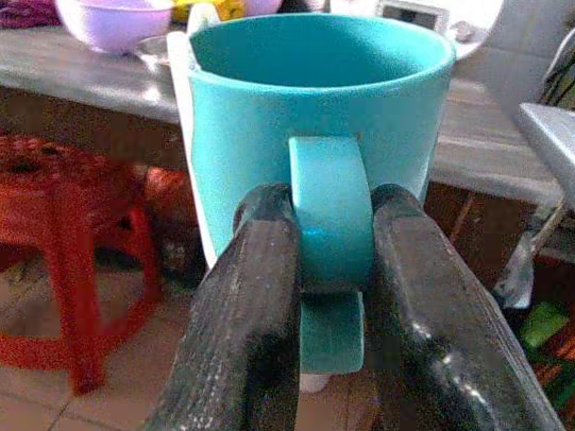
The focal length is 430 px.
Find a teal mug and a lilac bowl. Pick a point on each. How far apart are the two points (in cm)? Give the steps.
Teal mug: pixel (321, 103), depth ~ 8.7 cm
Lilac bowl: pixel (106, 18), depth ~ 51.3 cm
Offset in the image plane ~ 27.7 cm
Depth offset = 51.3 - 8.7 = 42.6 cm
Straight-line distance = sqrt(offset in the image plane**2 + depth offset**2) = sqrt(27.7**2 + 42.6**2) = 50.8 cm
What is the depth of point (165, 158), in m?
0.51
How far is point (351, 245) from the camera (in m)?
0.08
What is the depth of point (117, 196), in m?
0.83
